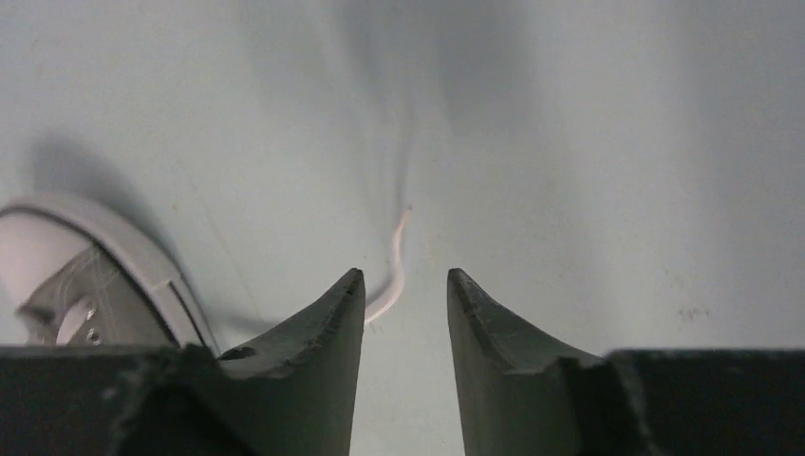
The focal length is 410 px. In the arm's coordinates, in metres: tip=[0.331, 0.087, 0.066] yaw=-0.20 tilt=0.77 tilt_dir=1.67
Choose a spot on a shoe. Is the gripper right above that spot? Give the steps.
Shoe: at (99, 292)
Spot straight below the gripper: (439, 244)
Gap right in the image ≈ -0.177 m
Gap up in the image ≈ -0.025 m
Image right, in the arm's axes = (cos(yaw), sin(yaw)) = (cos(-0.20), sin(-0.20)) = (0.980, -0.199)
Image up, in the arm's axes = (-sin(yaw), cos(yaw)) = (0.199, 0.980)
Move = gap right × image right + gap up × image up = -0.177 × (0.980, -0.199) + (-0.025) × (0.199, 0.980) = (-0.178, 0.011) m
New position = tip + move = (0.331, 0.087) + (-0.178, 0.011) = (0.153, 0.098) m
Distance to move = √((-0.178)² + 0.011²) = 0.178 m
Lined up (within 0.02 m)? 0.178 ≥ 0.02, so no
